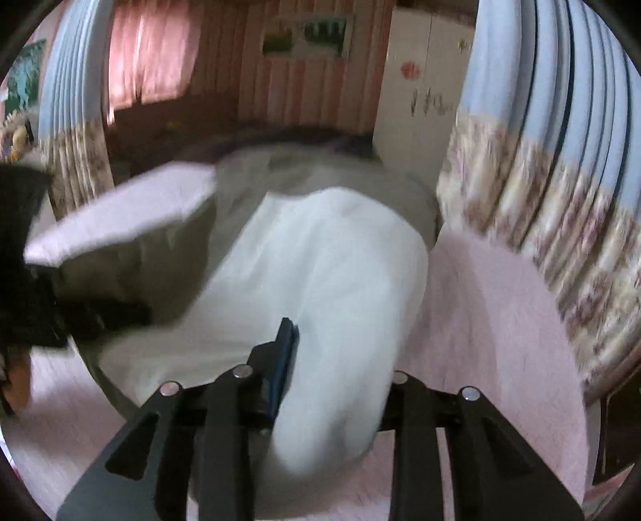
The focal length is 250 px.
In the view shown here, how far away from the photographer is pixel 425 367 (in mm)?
203

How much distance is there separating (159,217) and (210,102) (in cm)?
323.8

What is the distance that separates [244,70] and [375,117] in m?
2.114

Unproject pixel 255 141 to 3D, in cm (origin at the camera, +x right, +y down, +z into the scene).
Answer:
(-50.9, -93.9, 168.0)

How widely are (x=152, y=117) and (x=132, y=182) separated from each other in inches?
90.68

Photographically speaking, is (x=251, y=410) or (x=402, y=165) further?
(x=402, y=165)

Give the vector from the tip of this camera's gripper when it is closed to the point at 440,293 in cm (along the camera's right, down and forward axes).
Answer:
(15.0, 0.1, 15.7)

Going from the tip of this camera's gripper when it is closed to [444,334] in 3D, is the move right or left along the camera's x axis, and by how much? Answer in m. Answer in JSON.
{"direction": "right", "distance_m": 0.131}

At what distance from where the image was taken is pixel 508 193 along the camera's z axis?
377 mm

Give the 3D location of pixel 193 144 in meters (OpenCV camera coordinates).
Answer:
(-1.018, -0.947, 1.603)

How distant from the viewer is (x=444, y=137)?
2001mm

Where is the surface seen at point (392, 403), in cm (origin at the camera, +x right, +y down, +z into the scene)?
(2.4, 4.8, 7.2)

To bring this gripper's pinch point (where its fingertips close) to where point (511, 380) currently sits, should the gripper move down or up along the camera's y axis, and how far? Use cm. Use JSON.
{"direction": "down", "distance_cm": 9.0}

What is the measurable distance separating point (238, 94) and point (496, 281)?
4019 mm

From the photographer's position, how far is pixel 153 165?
1.653m

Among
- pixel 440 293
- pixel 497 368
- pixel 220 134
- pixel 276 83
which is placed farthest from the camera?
pixel 276 83

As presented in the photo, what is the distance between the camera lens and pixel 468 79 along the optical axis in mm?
339

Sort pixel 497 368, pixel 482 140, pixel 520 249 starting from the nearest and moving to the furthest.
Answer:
pixel 497 368, pixel 482 140, pixel 520 249

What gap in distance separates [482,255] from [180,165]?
81.0 centimetres

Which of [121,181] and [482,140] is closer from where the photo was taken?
[482,140]

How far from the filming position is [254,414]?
66 mm

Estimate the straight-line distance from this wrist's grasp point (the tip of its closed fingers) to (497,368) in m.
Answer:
0.216

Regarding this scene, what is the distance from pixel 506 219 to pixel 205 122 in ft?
10.991

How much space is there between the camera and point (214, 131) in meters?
2.046

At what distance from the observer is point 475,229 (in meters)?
0.439

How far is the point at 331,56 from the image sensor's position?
2.312m

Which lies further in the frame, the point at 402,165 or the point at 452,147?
the point at 402,165
